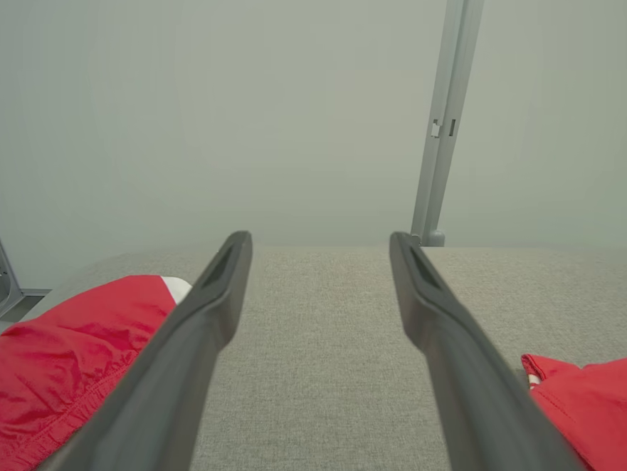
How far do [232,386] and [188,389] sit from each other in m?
0.234

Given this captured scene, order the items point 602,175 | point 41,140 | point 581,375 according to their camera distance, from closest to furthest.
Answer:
1. point 581,375
2. point 41,140
3. point 602,175

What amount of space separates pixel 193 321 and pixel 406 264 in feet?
0.180

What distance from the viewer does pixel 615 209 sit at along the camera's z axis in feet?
2.677

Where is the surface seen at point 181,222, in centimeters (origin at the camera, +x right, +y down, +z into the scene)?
(-29.9, -2.9, 77.7)

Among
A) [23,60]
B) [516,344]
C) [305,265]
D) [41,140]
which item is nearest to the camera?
[516,344]

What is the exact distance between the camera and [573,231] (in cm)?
84.2

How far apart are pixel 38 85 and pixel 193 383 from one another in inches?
32.30

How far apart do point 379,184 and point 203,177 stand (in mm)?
381

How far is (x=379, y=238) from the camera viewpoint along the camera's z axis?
81.6cm

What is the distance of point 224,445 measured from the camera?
0.239 metres

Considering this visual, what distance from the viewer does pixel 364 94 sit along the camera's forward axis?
671 millimetres

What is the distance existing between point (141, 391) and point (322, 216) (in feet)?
2.393

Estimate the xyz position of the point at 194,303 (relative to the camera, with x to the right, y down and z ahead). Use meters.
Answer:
(-0.027, 0.016, 0.080)

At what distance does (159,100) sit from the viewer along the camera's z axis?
658 millimetres

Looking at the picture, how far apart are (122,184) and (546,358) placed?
77.7 cm

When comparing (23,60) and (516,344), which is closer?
(516,344)

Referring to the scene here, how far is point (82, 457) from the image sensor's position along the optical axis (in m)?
0.051

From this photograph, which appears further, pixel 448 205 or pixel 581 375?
pixel 448 205

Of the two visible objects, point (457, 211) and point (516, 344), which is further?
point (457, 211)

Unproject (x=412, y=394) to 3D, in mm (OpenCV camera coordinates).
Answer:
(78, 125, 277)

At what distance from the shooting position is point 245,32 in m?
0.613

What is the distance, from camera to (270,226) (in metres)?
0.791
